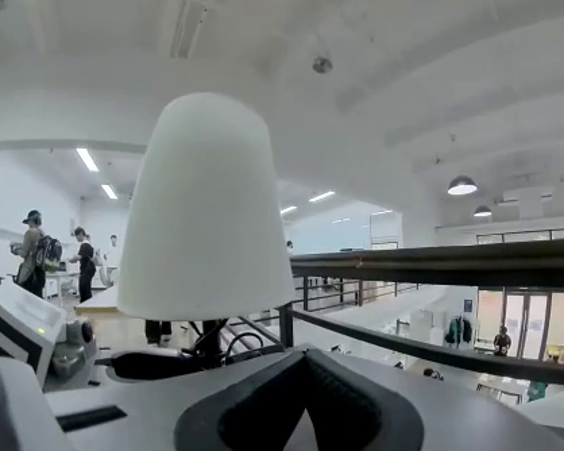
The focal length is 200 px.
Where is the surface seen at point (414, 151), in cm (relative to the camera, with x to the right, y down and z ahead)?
(293.4, -174.6, 395.9)

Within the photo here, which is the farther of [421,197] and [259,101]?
[421,197]

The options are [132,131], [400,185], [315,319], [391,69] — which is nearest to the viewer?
[315,319]

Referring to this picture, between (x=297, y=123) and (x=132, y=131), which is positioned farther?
(x=297, y=123)

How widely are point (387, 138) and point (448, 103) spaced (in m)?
1.389

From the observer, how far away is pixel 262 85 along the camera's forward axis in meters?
2.693

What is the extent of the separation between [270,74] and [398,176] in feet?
11.492

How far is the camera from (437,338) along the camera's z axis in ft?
17.185

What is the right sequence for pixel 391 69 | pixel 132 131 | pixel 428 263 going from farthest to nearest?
pixel 391 69
pixel 132 131
pixel 428 263

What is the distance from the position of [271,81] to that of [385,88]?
1729mm

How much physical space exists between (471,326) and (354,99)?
7.495 metres

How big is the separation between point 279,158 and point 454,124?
3.350m

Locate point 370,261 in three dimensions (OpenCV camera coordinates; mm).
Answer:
(226, 89, 483)

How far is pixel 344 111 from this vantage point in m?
3.345

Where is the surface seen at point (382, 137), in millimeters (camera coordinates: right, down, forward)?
(2019, -1880, 3789)

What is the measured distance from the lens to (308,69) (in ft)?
8.380

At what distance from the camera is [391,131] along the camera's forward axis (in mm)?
3584

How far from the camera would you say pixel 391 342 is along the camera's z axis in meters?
0.419

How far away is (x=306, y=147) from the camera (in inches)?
121.87

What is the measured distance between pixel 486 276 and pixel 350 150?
3.715 metres

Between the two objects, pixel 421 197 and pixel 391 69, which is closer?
pixel 391 69

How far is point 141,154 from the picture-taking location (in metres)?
2.075

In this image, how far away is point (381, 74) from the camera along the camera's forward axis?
2.477 m
